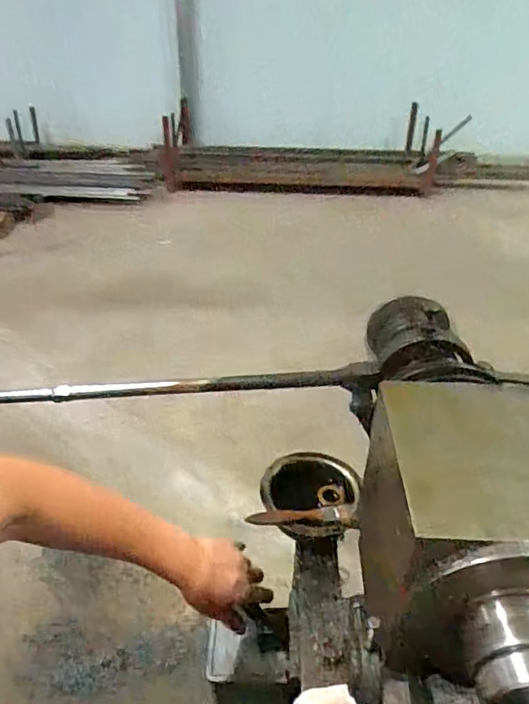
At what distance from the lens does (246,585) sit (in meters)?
0.600

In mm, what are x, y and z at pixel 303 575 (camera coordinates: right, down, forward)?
(49, 282, 679)

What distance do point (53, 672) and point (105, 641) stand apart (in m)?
0.129

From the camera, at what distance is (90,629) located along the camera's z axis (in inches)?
53.08

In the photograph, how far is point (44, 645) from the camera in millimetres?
1299

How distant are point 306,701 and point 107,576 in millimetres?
1049

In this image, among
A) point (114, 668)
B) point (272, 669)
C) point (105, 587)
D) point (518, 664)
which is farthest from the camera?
point (105, 587)

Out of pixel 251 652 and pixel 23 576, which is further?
pixel 23 576

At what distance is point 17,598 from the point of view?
1.390 m

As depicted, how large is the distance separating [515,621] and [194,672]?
43.58 inches

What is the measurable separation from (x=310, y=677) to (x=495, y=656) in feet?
1.013

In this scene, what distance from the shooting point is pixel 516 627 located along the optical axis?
346 mm

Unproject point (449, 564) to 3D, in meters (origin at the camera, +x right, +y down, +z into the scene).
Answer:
(0.123, 0.142, 0.357)

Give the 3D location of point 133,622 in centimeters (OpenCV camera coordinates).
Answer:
(-33.1, 68.4, 136.1)

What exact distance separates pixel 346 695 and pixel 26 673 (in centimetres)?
103.3

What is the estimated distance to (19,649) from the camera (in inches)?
50.63

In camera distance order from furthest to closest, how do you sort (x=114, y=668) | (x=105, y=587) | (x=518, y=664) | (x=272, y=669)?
1. (x=105, y=587)
2. (x=114, y=668)
3. (x=272, y=669)
4. (x=518, y=664)

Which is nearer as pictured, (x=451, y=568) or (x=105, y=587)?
(x=451, y=568)

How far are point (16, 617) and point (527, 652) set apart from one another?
4.500 feet

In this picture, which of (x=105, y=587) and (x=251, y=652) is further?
(x=105, y=587)

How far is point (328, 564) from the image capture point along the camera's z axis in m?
0.679

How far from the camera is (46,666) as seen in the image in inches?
49.45

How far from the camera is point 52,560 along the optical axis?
1.473 meters
